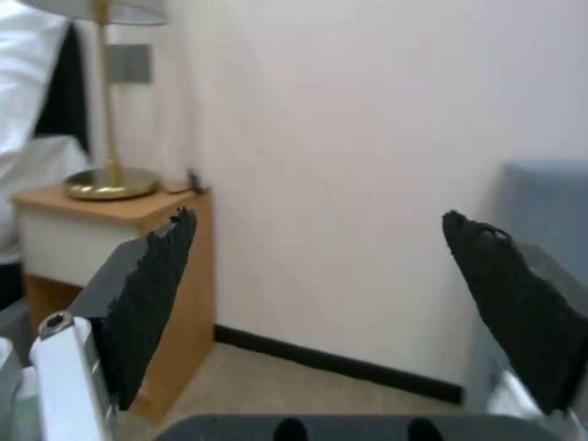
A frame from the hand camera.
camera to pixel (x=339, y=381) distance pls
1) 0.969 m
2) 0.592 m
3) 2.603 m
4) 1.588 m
1
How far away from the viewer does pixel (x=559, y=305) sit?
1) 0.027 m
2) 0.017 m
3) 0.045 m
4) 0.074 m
4
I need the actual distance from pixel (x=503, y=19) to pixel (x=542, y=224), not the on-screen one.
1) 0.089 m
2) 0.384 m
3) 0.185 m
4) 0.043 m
2
